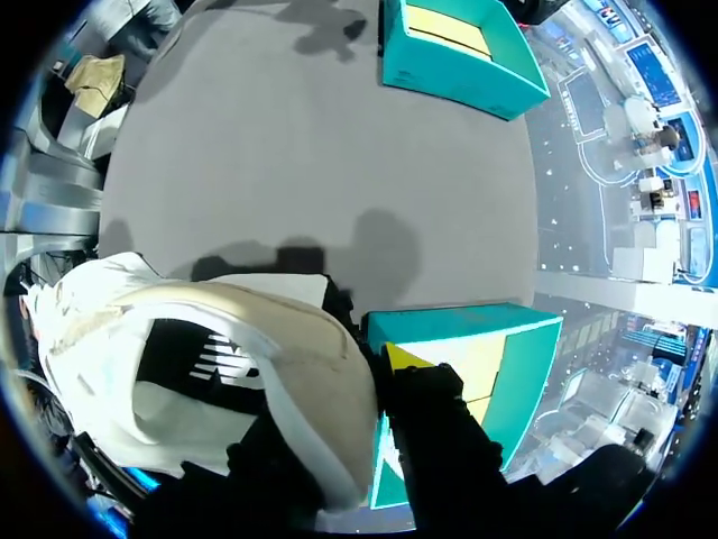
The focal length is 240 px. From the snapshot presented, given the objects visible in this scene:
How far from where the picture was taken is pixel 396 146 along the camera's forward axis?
1.194 feet

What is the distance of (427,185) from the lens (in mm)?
375

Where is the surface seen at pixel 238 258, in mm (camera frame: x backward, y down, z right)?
(-333, 0, -195)

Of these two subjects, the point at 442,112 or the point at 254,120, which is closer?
the point at 254,120

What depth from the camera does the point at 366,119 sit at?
354mm

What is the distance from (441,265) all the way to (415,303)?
0.077 metres

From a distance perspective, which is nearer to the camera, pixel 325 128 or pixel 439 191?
pixel 325 128

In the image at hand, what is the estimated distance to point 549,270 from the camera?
1.408ft

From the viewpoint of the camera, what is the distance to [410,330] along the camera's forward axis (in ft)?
0.902

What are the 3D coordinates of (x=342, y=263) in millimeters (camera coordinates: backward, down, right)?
(-359, 6, -33)

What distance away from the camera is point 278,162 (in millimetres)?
336

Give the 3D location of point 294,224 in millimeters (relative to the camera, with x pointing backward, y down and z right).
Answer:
(-345, -53, -105)

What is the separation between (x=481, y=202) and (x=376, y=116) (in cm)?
24.4

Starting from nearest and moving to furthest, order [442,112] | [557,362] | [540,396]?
[540,396], [442,112], [557,362]

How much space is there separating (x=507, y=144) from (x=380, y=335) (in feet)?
1.505

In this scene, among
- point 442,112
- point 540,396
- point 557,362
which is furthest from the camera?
point 557,362

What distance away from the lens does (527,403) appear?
0.992ft

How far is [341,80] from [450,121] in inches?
8.55

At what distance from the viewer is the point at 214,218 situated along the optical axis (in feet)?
1.061

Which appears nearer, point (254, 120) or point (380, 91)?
point (254, 120)

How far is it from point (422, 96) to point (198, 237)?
0.473 m

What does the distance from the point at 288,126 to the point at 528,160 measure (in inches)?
19.76

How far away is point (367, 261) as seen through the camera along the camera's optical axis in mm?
365
